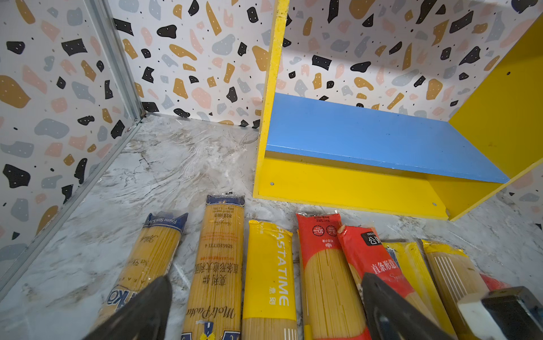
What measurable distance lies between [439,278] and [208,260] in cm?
43.3

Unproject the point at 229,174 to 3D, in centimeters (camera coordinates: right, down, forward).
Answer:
(-9.4, -1.1, 46.8)

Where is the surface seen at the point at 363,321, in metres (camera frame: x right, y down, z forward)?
(0.135, 0.186, 0.267)

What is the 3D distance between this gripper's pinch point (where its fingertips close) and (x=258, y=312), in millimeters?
216

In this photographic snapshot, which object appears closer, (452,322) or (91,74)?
(452,322)

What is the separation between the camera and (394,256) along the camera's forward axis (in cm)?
34.9

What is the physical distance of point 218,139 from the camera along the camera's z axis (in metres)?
0.547

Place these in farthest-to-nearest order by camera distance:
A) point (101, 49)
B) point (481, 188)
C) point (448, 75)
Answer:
1. point (448, 75)
2. point (101, 49)
3. point (481, 188)

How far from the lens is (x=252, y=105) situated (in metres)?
0.588

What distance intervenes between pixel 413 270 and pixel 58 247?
0.620 metres

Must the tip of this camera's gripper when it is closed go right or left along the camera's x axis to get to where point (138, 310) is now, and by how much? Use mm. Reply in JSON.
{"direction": "left", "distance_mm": 47}

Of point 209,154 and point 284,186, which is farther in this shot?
point 209,154

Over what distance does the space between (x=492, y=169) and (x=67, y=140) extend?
2.915ft

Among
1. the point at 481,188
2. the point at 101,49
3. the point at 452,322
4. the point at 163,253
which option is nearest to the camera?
the point at 163,253

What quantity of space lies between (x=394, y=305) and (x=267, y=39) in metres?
0.550

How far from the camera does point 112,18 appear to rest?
44.3 centimetres

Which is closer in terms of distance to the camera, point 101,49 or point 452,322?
point 452,322

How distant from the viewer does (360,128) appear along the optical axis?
416 millimetres

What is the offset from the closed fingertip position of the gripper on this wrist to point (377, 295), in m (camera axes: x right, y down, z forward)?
(0.047, -0.005, -0.014)

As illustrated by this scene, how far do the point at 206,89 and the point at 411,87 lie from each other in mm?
594

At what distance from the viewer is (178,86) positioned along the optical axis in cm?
55.2

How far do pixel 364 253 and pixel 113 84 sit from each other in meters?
0.689

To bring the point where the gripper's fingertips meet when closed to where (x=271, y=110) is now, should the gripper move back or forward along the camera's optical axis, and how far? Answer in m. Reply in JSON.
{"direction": "forward", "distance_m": 0.191}

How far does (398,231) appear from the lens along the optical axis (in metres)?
0.435

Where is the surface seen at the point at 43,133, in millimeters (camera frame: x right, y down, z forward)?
(-421, -82, 356)

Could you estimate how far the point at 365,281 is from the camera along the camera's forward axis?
9.0 cm

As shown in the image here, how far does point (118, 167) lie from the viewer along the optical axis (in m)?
0.432
